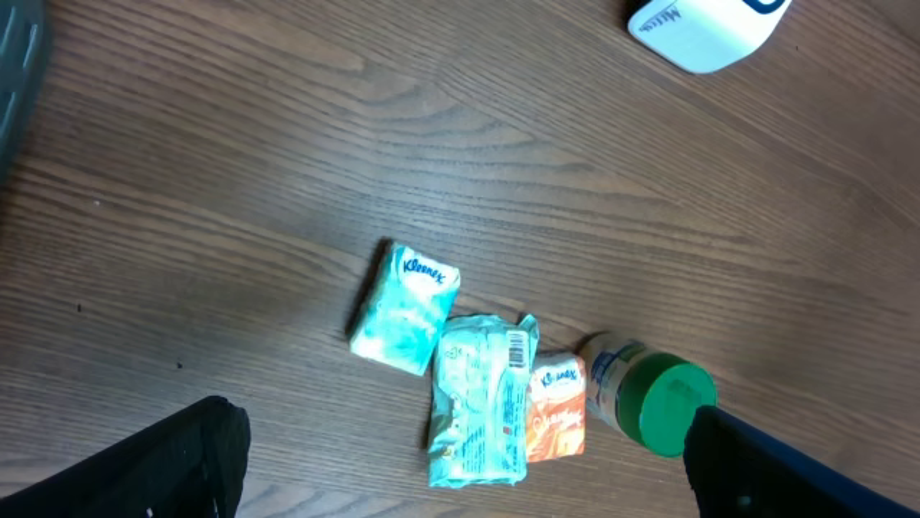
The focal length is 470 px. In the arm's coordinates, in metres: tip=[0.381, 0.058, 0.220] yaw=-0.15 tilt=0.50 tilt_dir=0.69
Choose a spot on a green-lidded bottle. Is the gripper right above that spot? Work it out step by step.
Green-lidded bottle: pixel (650, 389)
Spot straight below the gripper: (342, 278)
Gap right in the picture ≈ 0.184 m
Gap up in the picture ≈ -0.068 m
Picture right, in the arm's axes = (cos(yaw), sin(yaw)) = (cos(-0.15), sin(-0.15)) = (0.989, -0.149)
Picture up, in the arm's axes = (-sin(yaw), cos(yaw)) = (0.149, 0.989)
Move = gap right * picture right + gap up * picture up = 0.184 * (0.989, -0.149) + (-0.068) * (0.149, 0.989) = (0.172, -0.095) m
Target = tip + move = (0.381, 0.058) + (0.172, -0.095) = (0.553, -0.037) m
Length of the move = sqrt(0.172^2 + (-0.095)^2) = 0.196 m
Lined up (within 0.02 m)? 0.196 >= 0.02, so no
